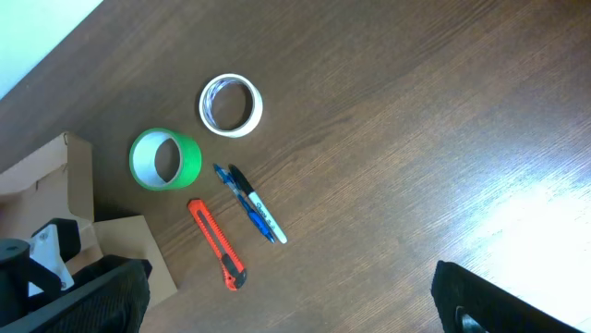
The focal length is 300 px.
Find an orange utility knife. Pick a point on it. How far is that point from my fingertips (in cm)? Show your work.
Where the fingertips would meet: at (292, 275), depth ≈ 9.5 cm
Orange utility knife: at (233, 267), depth ≈ 44.1 cm
Forward = object depth - fingertip depth = 44.1 - 9.5 = 34.6 cm
Right of the fingertips ≈ -8.8 cm
Down from the fingertips ≈ 11.6 cm
Straight-line distance = sqrt(forward^2 + right^2 + down^2) = sqrt(34.6^2 + (-8.8)^2 + 11.6^2) = 37.5 cm
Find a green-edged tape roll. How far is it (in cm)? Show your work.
Location: (152, 138)
Opposite edges: (129, 159), (201, 159)
Size in the image = 201 - 129 = 72 px
True size ≈ 10.1 cm
Distance from the camera = focal length * true size / size in the image = 300 * 10.1 / 72 = 42.1 cm
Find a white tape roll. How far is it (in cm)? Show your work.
Location: (226, 79)
Opposite edges: (208, 83), (253, 129)
Size in the image = sqrt((253 - 208)^2 + (129 - 83)^2) = 64 px
True size ≈ 9.6 cm
Distance from the camera = focal length * true size / size in the image = 300 * 9.6 / 64 = 45.0 cm
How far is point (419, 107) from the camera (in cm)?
41.2
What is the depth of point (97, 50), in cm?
51.2
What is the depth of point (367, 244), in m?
0.418
